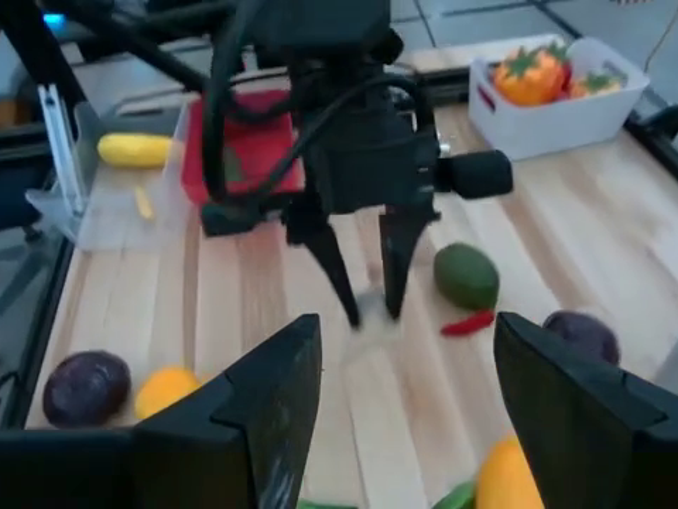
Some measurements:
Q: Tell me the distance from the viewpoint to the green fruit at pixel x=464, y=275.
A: The estimated depth of the green fruit at pixel x=464, y=275 from the camera is 0.423 m.
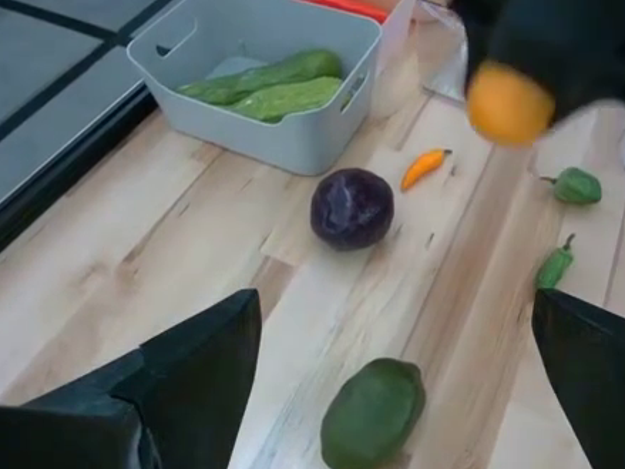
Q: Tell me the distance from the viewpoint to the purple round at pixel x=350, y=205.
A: The estimated depth of the purple round at pixel x=350, y=205 from the camera is 0.331 m.
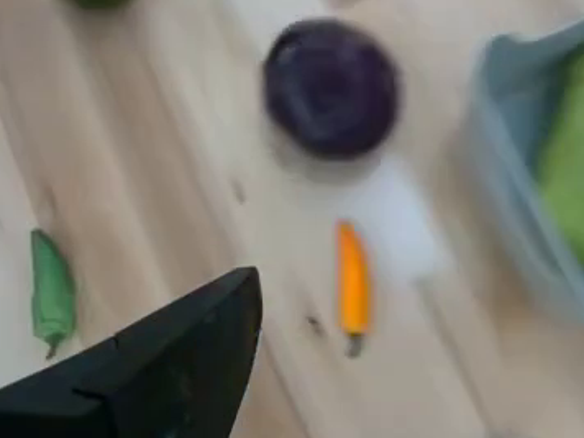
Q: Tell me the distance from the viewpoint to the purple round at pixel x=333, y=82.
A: The estimated depth of the purple round at pixel x=333, y=82 from the camera is 0.226 m.
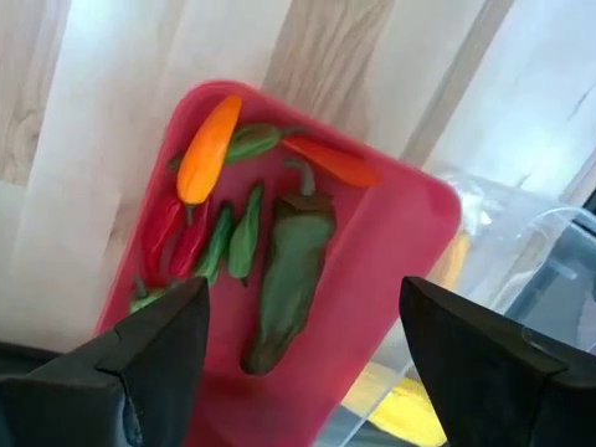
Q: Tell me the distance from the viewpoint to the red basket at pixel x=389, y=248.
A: The estimated depth of the red basket at pixel x=389, y=248 from the camera is 0.205 m.
